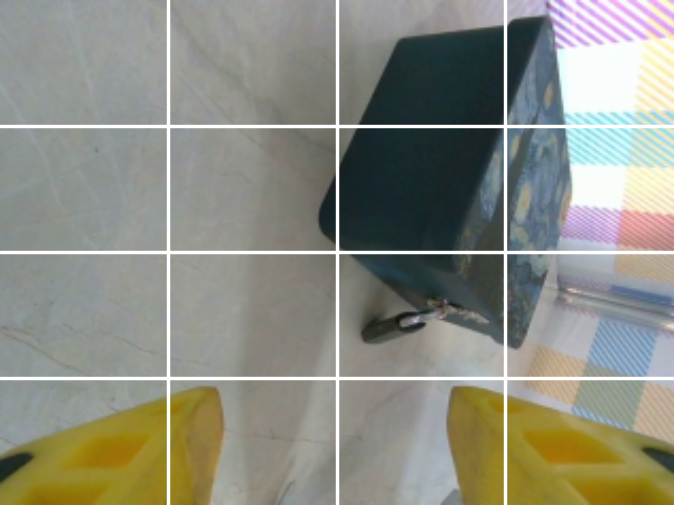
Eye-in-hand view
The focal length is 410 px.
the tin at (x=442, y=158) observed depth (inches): 7.0
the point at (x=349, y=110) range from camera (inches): 8.2
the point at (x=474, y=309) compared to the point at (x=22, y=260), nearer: point at (x=22, y=260)
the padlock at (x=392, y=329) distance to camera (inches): 9.6
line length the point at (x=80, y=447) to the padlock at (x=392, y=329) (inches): 7.6
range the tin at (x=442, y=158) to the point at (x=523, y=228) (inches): 3.1
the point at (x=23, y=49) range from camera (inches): 4.2
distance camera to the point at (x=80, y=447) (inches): 2.6
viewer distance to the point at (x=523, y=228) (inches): 8.8
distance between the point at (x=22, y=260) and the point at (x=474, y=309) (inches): 7.6
